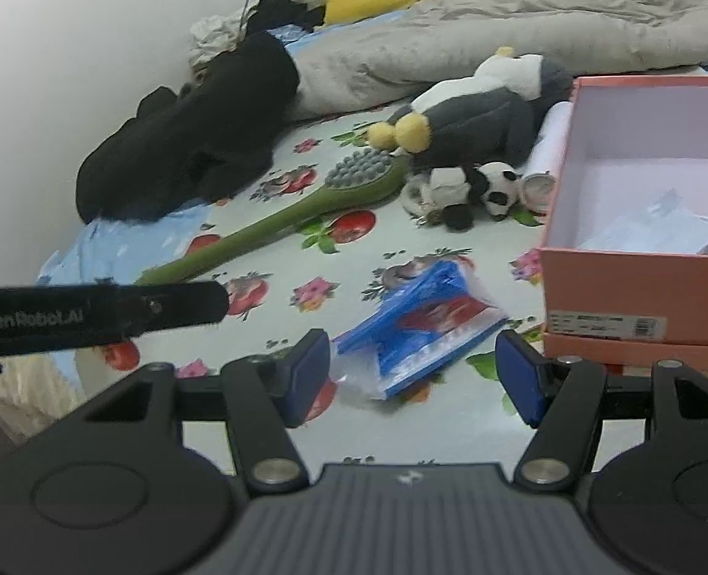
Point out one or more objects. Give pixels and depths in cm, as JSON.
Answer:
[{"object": "blue tissue pack", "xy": [426, 326], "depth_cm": 39.4}, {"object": "small panda plush", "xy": [477, 191], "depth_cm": 50.6}, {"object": "green long-handled brush", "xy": [281, 217], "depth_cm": 63.6}, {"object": "grey plush toy", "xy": [480, 112], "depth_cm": 52.8}]

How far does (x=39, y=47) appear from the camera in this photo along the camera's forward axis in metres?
1.148

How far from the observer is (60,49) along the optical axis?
4.050 ft

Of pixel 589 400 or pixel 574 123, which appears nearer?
pixel 589 400

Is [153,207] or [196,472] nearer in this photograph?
[196,472]

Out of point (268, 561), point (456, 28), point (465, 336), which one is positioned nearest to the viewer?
point (268, 561)

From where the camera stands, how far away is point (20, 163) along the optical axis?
3.824 feet

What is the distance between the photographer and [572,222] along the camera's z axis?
1.355 ft

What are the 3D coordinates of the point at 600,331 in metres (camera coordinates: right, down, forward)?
(0.183, 0.038, 0.309)

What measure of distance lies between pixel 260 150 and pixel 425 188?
39.2cm

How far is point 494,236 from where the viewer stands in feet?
1.629

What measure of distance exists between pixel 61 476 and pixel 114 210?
3.237 ft

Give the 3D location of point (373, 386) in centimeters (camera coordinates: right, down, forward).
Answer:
(1.5, 8.3, 38.1)

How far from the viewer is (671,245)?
0.352 meters

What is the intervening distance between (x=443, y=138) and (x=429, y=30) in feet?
1.681

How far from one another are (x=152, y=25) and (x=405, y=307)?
191.8cm

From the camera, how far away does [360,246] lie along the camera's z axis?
0.565 meters

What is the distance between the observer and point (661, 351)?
29.2cm
